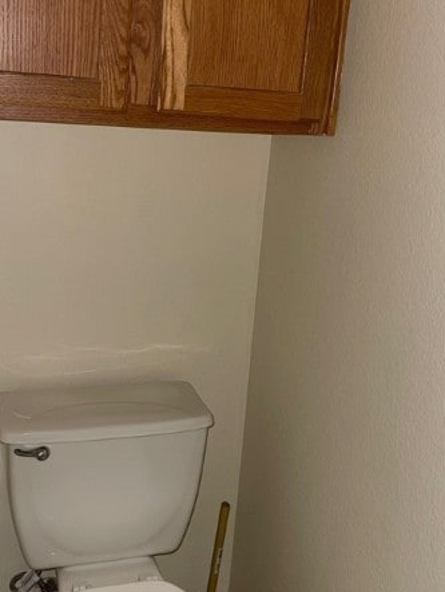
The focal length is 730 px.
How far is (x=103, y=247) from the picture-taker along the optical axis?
1.68 m

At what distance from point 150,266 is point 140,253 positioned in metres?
0.04

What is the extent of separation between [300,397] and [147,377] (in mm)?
407

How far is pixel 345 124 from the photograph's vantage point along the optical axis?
1408mm

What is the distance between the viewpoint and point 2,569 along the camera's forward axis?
71.1 inches

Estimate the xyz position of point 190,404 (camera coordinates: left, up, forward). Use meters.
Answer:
(0.07, -0.25, 1.69)

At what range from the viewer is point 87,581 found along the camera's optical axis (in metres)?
1.62

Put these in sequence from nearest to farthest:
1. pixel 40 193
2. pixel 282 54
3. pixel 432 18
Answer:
pixel 432 18 < pixel 282 54 < pixel 40 193

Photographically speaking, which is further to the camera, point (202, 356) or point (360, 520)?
point (202, 356)

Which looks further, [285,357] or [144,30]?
[285,357]

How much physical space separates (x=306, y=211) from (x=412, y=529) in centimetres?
69

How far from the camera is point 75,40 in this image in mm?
1232

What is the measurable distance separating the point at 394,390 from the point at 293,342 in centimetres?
42

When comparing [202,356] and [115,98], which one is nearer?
[115,98]

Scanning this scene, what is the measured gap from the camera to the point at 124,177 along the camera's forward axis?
5.43 feet

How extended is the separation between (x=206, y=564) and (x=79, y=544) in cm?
49

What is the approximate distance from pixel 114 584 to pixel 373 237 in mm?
914

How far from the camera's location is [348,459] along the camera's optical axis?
1.41 m

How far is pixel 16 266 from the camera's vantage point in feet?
5.32

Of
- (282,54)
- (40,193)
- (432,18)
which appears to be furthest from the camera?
(40,193)

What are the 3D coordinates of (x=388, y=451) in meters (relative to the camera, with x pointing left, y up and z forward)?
(-0.29, -0.27, 1.27)

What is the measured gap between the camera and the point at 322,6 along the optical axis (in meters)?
1.36

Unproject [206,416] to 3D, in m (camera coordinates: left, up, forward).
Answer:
(0.04, -0.27, 1.66)
